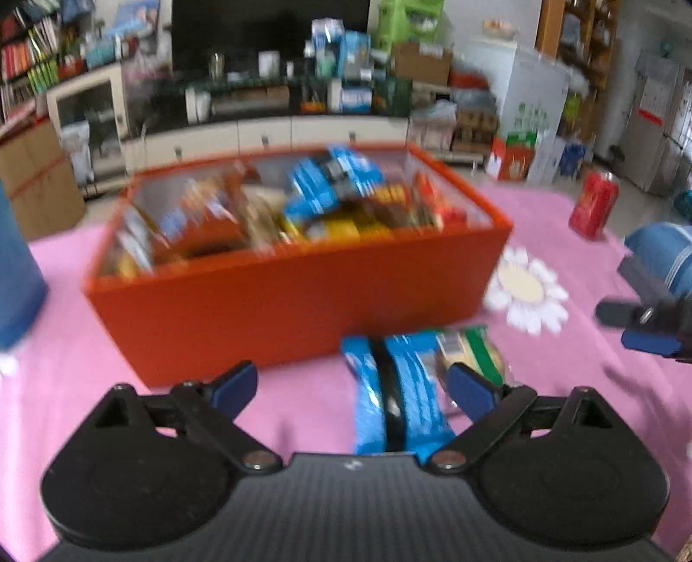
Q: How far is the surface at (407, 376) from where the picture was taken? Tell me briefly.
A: Looks like 19.9 centimetres.
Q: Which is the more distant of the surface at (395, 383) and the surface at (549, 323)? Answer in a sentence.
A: I'd go with the surface at (549, 323).
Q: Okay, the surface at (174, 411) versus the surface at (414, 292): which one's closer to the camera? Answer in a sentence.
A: That's the surface at (174, 411).
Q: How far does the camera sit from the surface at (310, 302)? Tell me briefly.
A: About 19.0 centimetres.
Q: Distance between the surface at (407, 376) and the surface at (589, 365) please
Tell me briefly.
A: About 19.4 centimetres, straight-line.
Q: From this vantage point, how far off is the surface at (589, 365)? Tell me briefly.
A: 24.1 centimetres or so.
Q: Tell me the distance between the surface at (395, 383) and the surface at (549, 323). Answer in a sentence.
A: The distance is about 19.0 centimetres.
